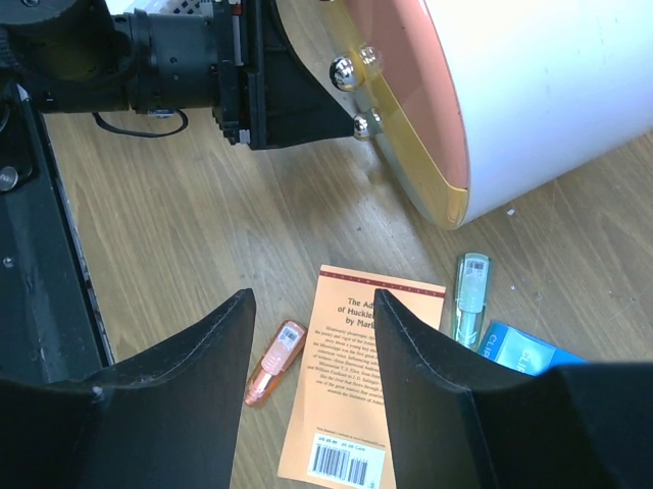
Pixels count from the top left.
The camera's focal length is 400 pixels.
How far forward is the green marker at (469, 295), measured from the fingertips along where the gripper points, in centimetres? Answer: Roughly 9.8 centimetres.
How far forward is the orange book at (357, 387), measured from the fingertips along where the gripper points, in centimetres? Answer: Roughly 4.1 centimetres.
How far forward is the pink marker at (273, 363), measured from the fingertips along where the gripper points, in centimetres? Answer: Roughly 6.9 centimetres.
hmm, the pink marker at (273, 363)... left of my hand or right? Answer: left
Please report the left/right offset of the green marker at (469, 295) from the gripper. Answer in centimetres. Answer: 12.2 centimetres right or so.
